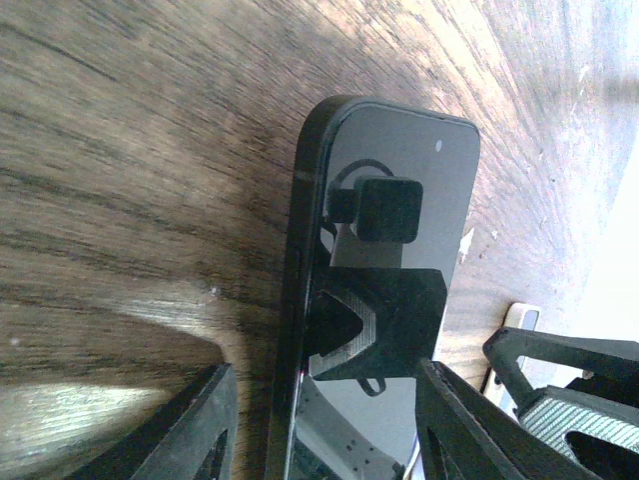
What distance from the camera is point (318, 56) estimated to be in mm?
93

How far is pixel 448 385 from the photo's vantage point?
0.251ft

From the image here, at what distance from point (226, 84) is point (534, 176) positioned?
0.246 metres

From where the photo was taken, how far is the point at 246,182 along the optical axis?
0.285 feet

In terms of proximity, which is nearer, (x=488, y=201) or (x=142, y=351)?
(x=142, y=351)

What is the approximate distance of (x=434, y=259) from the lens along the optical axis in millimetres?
116

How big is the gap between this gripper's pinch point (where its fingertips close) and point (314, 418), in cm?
1.0

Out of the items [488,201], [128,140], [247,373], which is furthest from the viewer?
[488,201]

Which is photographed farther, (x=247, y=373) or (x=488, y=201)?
(x=488, y=201)

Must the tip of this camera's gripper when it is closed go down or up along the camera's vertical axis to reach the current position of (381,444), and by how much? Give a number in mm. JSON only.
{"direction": "down", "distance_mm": 31}

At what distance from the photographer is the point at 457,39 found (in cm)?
14.0

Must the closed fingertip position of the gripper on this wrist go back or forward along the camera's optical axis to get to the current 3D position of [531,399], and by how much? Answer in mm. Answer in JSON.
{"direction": "forward", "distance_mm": 39}

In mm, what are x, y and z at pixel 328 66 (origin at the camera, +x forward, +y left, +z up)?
(96, -1, 44)

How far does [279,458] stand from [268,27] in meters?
0.100

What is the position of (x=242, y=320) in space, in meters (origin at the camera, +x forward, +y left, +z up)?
(0.097, 0.020, -0.019)

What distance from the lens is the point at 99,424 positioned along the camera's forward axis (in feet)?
0.247

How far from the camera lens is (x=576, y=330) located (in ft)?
2.307

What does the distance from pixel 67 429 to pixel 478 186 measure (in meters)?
0.182

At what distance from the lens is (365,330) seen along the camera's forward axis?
4.01 inches

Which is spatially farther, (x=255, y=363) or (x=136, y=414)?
(x=255, y=363)

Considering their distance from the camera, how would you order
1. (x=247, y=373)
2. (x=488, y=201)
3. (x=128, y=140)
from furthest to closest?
(x=488, y=201)
(x=247, y=373)
(x=128, y=140)

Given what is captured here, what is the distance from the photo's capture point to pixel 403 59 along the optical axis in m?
0.119

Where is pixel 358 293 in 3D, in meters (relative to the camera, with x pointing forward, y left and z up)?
(0.095, -0.009, -0.012)

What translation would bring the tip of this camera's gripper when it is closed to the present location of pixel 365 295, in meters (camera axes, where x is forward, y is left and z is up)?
(0.002, -0.010, 0.022)

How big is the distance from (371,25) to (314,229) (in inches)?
2.49

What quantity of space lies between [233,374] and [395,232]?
0.052 meters

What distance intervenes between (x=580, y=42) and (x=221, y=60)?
0.944 feet
